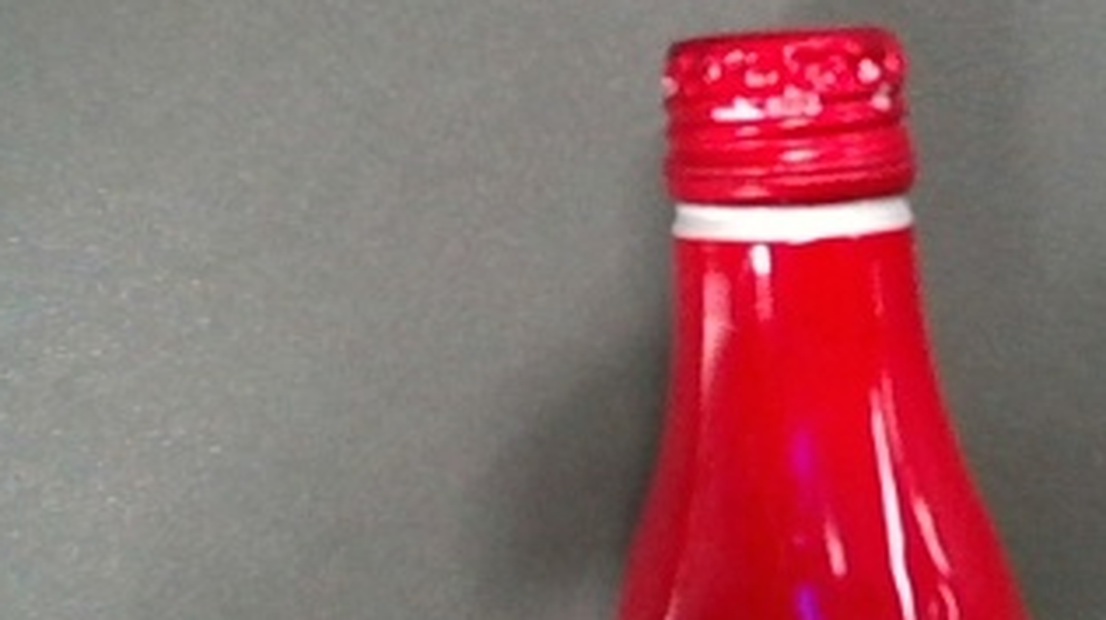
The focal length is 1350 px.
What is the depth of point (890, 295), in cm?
14.9
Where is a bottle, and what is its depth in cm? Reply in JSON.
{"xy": [820, 597], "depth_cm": 14.4}
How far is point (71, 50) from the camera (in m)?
0.19
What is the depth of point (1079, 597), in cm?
18.5
